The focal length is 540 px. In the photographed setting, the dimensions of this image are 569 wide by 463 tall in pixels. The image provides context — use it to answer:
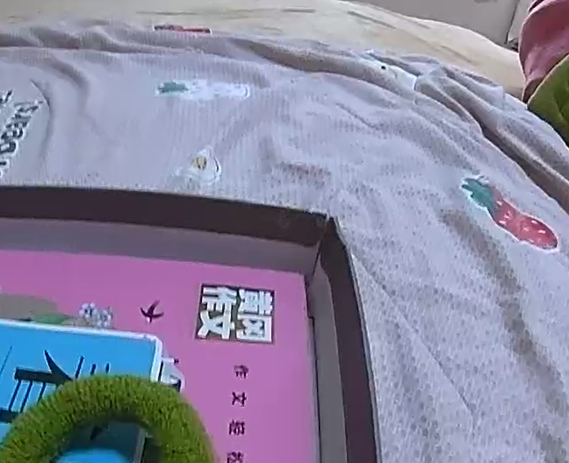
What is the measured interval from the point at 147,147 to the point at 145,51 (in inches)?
9.61

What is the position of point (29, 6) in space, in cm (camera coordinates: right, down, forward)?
(-46.2, -48.1, 92.8)

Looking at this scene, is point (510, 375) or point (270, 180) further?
point (270, 180)

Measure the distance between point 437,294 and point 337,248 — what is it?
67 mm

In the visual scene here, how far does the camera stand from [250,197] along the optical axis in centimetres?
30.4

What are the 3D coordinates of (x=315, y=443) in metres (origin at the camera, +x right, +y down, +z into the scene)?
(0.012, 0.070, 0.171)

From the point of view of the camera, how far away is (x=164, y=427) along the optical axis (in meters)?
0.14

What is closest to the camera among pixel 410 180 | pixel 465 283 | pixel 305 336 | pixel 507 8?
pixel 305 336

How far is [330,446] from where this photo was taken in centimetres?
16.6

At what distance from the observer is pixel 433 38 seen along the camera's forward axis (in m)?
1.03

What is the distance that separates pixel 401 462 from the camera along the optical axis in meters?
0.17

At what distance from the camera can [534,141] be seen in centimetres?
43.9

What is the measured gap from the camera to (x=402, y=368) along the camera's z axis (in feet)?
0.70

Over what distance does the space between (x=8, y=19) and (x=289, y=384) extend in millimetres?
899

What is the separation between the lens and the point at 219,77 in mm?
473

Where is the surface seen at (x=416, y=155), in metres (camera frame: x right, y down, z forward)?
(0.097, -0.059, 0.387)

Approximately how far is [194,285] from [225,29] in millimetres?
638

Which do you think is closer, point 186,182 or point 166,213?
point 166,213

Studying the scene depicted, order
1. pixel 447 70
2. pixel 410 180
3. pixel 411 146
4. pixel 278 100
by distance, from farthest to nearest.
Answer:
pixel 447 70 → pixel 278 100 → pixel 411 146 → pixel 410 180

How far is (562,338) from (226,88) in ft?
1.06

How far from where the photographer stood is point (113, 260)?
234mm

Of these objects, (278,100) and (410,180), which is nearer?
(410,180)

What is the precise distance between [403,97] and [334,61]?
8.5 cm
